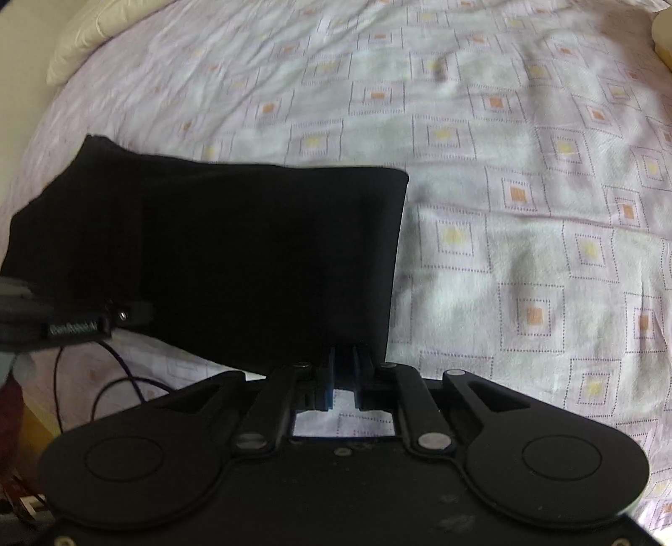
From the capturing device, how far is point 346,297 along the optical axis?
0.163m

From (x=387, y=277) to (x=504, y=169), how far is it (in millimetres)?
106

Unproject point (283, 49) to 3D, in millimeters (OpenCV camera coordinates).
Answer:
(-65, -229, 253)

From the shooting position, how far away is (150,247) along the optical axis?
210mm

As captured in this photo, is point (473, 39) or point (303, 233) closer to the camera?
point (303, 233)

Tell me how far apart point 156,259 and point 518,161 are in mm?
268

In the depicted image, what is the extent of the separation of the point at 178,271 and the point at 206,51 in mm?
294

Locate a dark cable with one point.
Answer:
(130, 379)

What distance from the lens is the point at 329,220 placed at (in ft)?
0.592

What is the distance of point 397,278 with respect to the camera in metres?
0.179

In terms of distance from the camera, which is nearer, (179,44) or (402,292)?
(402,292)

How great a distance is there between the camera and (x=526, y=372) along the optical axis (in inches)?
5.88

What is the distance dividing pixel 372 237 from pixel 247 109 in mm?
173

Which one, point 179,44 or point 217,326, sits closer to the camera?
point 217,326

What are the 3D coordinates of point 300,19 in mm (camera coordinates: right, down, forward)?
(-52, -290, 265)

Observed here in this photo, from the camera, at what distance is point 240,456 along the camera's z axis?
51mm

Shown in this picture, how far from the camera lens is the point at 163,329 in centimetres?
20.2

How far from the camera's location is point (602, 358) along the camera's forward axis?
0.138 m

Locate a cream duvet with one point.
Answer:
[84, 30]
